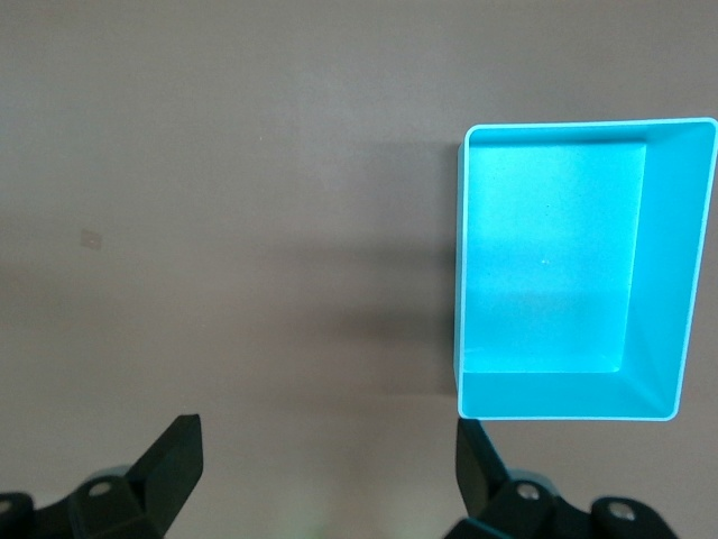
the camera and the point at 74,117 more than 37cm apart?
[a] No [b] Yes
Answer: b
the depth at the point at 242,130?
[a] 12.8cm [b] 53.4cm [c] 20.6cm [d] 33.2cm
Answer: b
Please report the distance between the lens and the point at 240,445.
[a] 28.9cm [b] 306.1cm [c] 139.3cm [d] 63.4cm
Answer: d
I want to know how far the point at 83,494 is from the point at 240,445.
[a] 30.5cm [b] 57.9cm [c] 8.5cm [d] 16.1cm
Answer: b
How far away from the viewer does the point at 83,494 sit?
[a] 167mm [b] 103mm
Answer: b
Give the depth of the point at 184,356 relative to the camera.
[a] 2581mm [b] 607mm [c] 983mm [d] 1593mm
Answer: b
